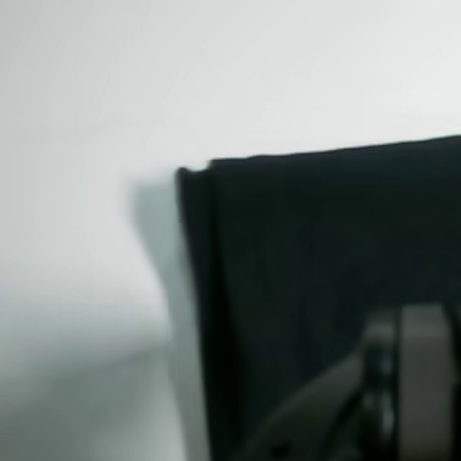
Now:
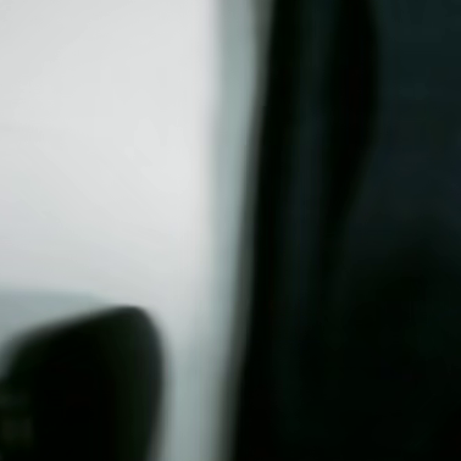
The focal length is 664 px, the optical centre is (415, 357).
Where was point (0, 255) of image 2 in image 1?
[326, 88]
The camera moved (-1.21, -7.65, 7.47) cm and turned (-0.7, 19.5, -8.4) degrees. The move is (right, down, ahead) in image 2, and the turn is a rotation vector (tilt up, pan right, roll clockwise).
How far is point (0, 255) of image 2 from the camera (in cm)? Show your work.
Match in image 1: (326, 88)
Lens distortion: small
Corrected for the turn = (326, 88) rotated by (0.7, -19.5, 8.4) degrees = (123, 22)
Disparity in y = 22 − 255 = -233 px
Pixels from centre = 22 − 357 = -335 px
Depth = (focal length × move down − pixels from centre × move ahead) ÷ disparity = (664 × (-7.65) − (-335) × 7.47) ÷ (-233) = (-5079.6 − (-2502.45)) ÷ (-233) = -2577.15 ÷ (-233) = 11.1 cm
